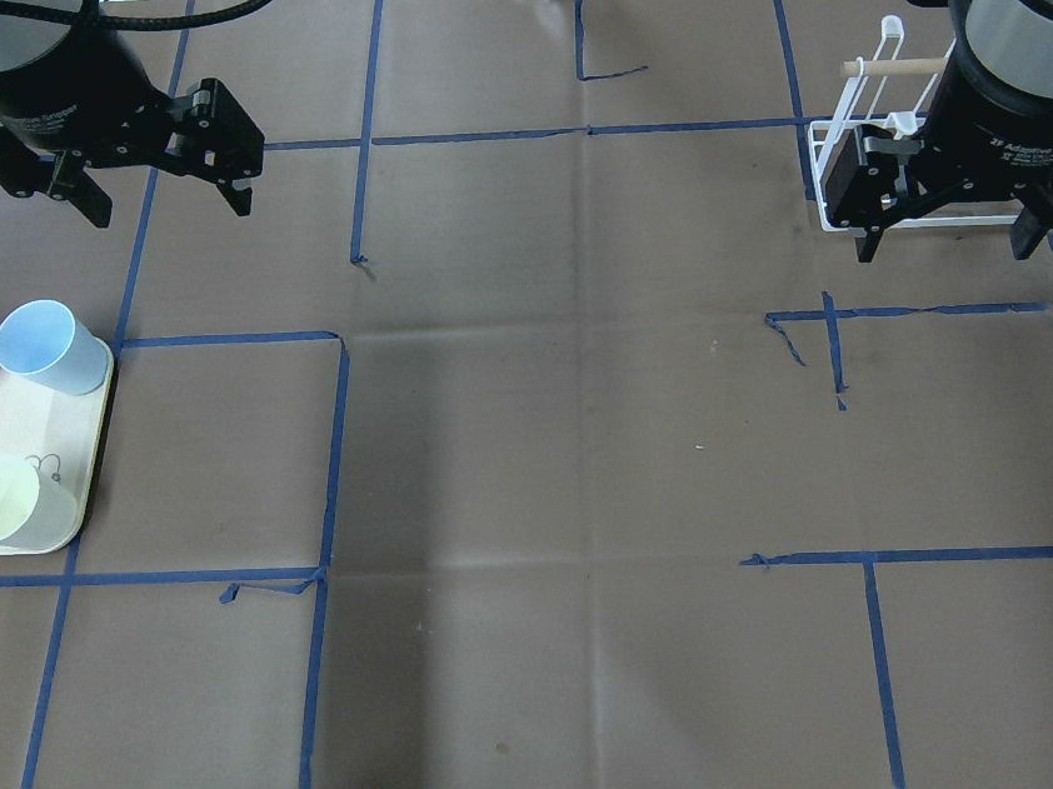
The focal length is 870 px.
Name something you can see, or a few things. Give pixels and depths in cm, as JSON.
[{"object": "white wire cup rack", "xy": [886, 94], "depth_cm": 97.5}, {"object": "cream plastic tray", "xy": [13, 417], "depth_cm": 87.3}, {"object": "white plastic cup", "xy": [3, 500], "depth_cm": 80.3}]
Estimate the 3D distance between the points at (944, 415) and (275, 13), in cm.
90.4
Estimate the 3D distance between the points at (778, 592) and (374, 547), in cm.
36.5
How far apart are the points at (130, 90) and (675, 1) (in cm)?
75.1
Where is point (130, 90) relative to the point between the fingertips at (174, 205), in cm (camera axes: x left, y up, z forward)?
-3.0, 4.1, -11.8
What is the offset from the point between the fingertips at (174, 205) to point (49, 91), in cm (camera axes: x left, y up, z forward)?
-1.0, 3.0, -15.4
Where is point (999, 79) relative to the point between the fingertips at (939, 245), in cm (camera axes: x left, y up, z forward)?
4.5, 5.3, -16.5
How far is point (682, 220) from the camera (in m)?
0.930
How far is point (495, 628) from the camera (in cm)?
76.9
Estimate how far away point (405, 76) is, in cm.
103.3
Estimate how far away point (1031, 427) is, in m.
0.813
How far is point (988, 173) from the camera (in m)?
0.416
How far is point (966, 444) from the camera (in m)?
0.812
